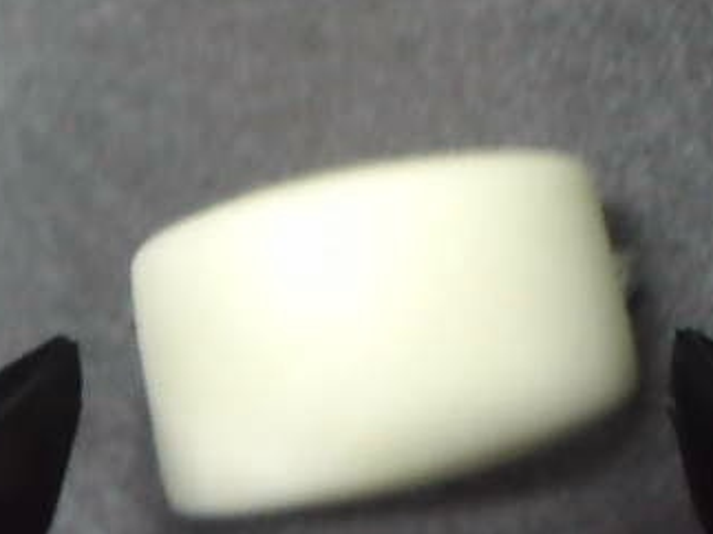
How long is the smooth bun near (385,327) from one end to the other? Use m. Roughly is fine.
about 0.06 metres
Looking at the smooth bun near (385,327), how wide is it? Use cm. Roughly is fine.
about 4 centimetres
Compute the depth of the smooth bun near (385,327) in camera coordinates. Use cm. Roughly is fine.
about 11 centimetres
